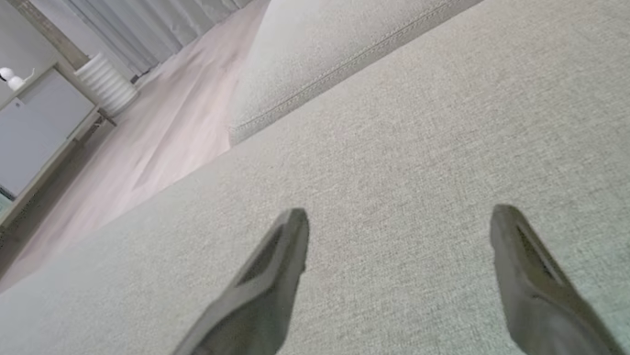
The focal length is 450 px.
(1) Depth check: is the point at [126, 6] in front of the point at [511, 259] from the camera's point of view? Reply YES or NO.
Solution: NO.
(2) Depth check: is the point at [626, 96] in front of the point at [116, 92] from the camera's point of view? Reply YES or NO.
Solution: YES.
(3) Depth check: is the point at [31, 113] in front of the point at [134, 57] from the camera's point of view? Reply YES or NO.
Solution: YES.
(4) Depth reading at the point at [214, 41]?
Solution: 327 centimetres.
